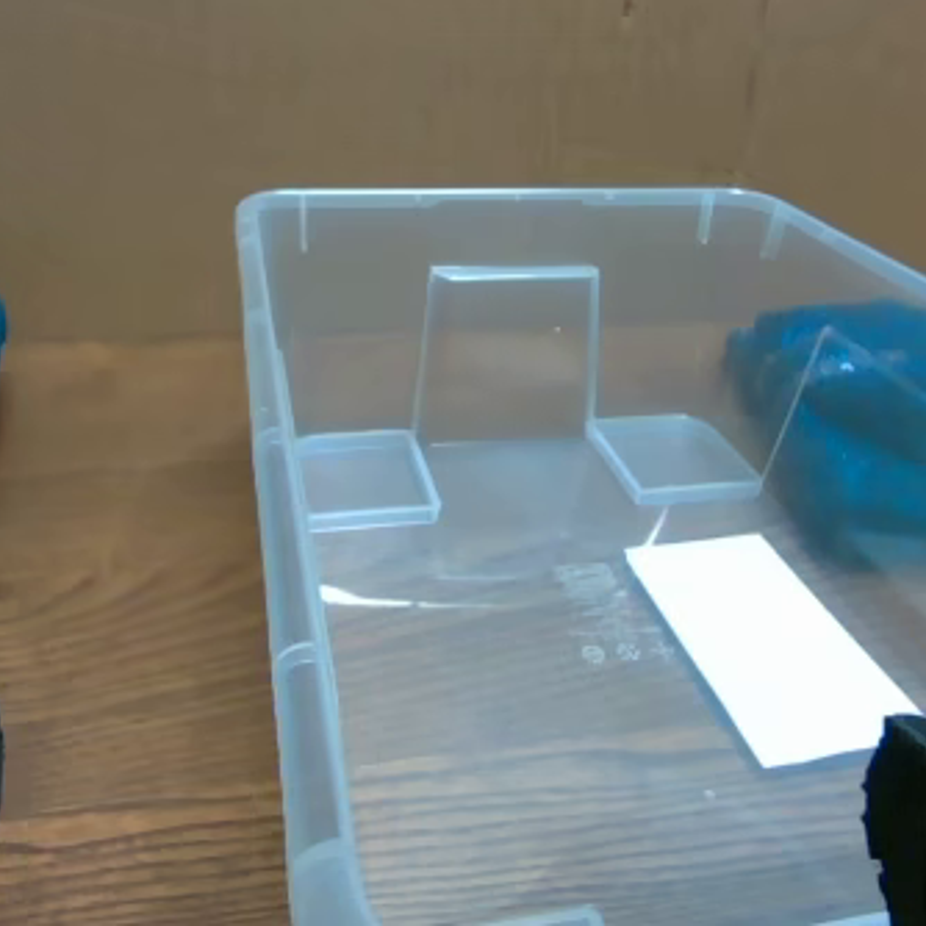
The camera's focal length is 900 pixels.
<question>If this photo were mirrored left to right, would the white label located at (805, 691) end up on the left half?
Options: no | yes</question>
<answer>yes</answer>
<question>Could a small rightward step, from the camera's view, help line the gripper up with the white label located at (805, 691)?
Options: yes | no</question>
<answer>yes</answer>
